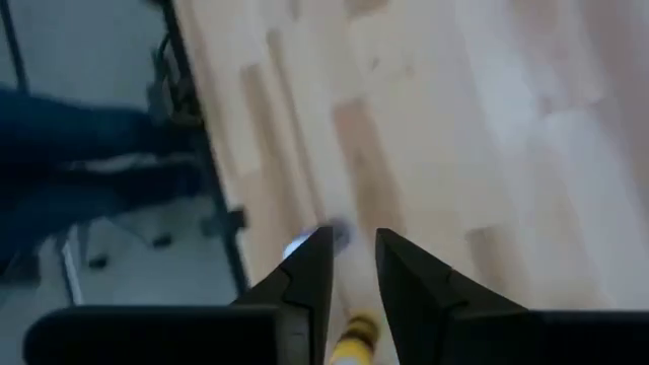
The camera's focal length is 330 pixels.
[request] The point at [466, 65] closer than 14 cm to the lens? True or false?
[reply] false
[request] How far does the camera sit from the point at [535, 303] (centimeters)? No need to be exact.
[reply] ~29 cm
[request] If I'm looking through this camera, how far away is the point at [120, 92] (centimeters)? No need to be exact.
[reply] ~138 cm
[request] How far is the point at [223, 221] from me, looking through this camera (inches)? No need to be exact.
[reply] ~14 in
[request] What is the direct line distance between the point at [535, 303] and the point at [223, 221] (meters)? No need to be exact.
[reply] ~0.31 m
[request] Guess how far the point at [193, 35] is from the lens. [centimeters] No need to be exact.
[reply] ~37 cm
